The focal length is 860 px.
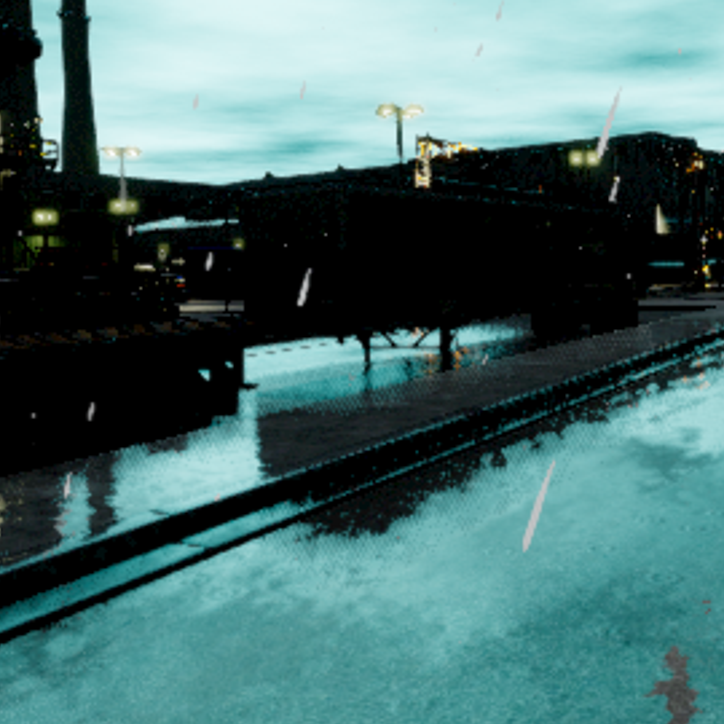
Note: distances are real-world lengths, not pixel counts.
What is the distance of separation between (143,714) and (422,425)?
20.3 feet

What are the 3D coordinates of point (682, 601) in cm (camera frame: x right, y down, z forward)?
(207, 153, 537)

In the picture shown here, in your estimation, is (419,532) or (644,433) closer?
(419,532)

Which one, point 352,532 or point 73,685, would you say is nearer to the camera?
point 73,685

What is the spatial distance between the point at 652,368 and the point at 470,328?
13.2m

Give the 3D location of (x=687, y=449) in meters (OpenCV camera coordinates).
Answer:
(3.77, 1.01, 9.51)

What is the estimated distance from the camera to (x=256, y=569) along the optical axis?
6.73 meters

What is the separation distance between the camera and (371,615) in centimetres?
567

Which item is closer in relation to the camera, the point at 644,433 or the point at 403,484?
the point at 403,484

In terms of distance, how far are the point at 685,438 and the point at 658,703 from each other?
21.0ft

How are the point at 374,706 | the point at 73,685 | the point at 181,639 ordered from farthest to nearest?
the point at 181,639
the point at 73,685
the point at 374,706

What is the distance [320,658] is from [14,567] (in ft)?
7.88

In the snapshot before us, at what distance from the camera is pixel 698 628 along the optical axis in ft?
16.3

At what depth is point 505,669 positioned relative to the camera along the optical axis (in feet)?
15.6

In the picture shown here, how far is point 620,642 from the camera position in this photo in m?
4.92

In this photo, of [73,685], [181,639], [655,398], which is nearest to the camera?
[73,685]

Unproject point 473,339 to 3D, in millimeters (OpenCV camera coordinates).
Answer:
(3674, -725, 27047)

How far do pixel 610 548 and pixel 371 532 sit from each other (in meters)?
2.01

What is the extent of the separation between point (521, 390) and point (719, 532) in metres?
6.33

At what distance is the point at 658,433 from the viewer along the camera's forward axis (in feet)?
34.4

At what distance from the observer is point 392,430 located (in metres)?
10.4

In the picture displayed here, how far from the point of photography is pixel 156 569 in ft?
22.1

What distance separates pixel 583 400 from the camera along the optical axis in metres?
13.0
